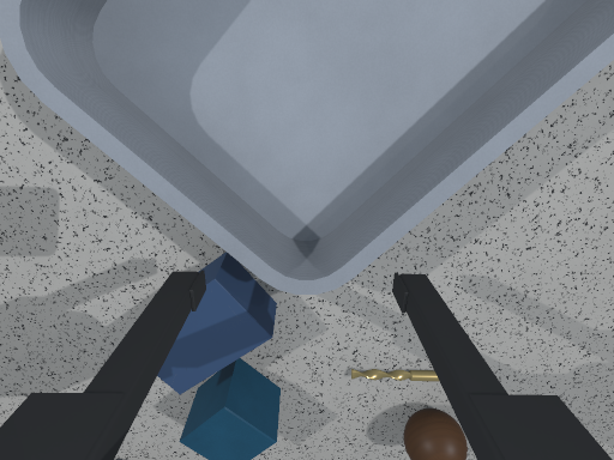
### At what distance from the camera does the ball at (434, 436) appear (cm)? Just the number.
21.4

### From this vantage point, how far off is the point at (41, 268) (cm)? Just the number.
19.8

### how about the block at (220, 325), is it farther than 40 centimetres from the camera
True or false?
False.

